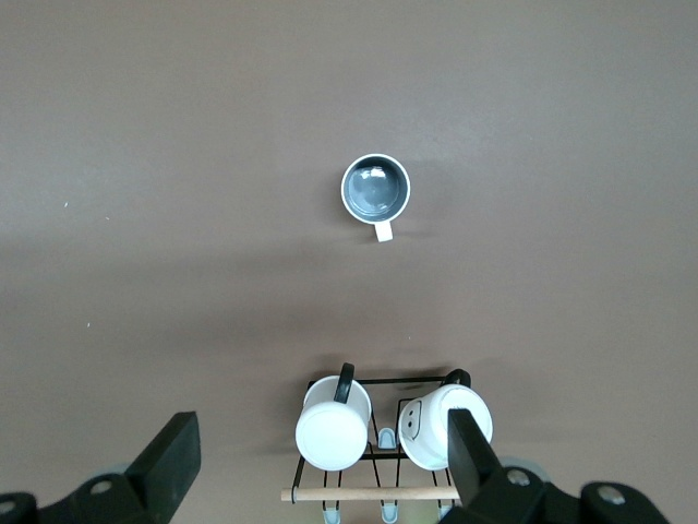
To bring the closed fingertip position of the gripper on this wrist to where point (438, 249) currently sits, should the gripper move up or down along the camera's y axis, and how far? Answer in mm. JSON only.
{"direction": "up", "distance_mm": 80}

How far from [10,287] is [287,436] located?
0.490 meters

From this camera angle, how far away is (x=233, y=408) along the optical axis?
67.2cm

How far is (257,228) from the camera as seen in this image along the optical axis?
24.19 inches

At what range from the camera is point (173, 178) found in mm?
605

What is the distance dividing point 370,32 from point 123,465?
0.776 meters

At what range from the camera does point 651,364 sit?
2.059 feet

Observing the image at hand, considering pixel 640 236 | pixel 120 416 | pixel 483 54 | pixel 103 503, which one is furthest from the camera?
pixel 120 416

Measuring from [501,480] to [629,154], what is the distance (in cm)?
61.5

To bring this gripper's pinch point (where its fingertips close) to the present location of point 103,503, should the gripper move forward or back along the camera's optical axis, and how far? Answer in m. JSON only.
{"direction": "back", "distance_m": 0.067}

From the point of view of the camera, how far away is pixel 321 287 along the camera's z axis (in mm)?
628

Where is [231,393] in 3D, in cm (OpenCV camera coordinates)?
(-19.0, 20.6, 66.7)

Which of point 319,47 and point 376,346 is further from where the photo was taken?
point 376,346

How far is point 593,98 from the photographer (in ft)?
1.836

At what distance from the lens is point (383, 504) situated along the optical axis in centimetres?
56.2

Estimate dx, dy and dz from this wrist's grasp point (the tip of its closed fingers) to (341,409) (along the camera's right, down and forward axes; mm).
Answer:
(-1, 114, 338)

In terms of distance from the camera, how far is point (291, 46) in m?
0.564

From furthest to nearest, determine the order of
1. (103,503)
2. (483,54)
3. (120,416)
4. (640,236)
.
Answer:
1. (120,416)
2. (640,236)
3. (483,54)
4. (103,503)

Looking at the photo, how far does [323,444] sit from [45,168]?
0.555 meters

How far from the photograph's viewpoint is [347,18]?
554 millimetres

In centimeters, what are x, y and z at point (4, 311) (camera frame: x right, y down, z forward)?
(-54.5, 7.5, 65.6)

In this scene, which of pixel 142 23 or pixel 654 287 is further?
pixel 654 287

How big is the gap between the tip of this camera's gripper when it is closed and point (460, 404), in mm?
384

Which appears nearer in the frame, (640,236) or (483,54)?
(483,54)

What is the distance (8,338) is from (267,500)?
0.493 metres

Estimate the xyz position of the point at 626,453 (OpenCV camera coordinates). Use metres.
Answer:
(0.433, 0.299, 0.658)

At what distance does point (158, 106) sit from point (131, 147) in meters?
0.072
